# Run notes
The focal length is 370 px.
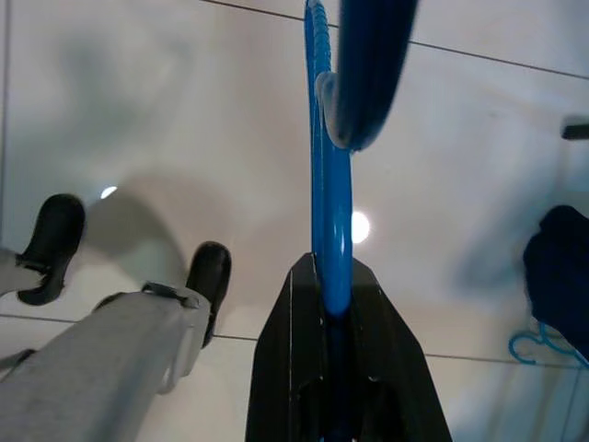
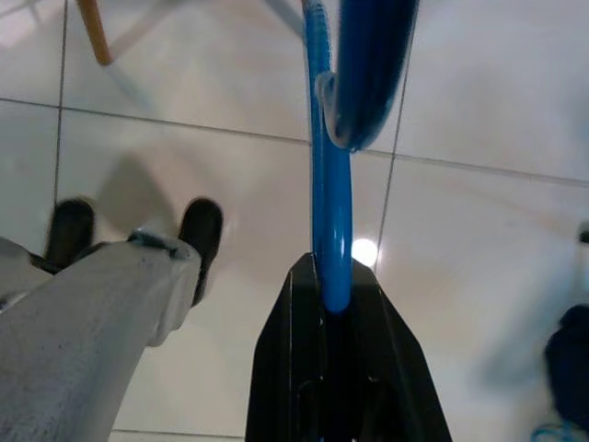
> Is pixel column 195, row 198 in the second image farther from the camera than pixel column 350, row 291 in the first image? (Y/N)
Y
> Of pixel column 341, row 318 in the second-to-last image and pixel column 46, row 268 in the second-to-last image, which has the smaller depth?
pixel column 341, row 318 in the second-to-last image
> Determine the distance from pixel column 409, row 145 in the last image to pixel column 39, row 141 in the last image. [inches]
24.6 inches
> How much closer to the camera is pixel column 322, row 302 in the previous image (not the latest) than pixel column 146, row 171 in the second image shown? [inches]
21.6 inches
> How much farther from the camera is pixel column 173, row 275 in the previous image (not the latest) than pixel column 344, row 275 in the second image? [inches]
23.1 inches
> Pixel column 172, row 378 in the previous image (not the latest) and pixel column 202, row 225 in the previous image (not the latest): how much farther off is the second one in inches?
11.6 inches
